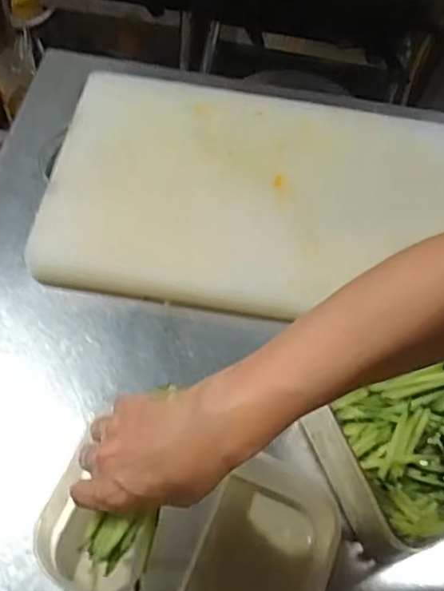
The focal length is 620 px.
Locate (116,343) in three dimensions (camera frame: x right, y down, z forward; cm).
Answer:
(-9.8, 4.4, 56.7)

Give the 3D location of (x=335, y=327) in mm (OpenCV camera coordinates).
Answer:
(63, 18, 344)

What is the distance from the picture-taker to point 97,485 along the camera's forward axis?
36.4 cm

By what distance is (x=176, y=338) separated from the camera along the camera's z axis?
0.575 meters

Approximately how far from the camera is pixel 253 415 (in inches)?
13.26

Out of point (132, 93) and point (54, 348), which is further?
point (132, 93)

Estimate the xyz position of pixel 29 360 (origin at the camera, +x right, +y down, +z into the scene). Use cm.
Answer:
(-17.3, 5.8, 54.8)

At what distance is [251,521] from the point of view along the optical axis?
0.493 meters

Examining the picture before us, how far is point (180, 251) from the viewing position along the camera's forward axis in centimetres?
62.6

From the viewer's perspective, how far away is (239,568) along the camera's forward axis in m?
0.473

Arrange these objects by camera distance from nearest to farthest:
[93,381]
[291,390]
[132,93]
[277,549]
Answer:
[291,390]
[277,549]
[93,381]
[132,93]

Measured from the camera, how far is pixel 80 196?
63.8 cm

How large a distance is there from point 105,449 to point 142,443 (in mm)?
27

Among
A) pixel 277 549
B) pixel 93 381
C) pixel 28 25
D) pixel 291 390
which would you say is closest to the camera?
pixel 291 390

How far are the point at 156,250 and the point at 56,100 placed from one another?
10.59 inches

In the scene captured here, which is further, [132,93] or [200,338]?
[132,93]

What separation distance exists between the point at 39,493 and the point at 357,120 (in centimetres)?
52.9

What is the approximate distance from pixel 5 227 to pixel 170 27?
97.7 cm

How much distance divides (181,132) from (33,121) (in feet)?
0.571

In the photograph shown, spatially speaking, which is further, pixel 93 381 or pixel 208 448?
pixel 93 381

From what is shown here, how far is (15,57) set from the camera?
1.433m

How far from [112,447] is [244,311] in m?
0.261

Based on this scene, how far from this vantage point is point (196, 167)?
679 millimetres
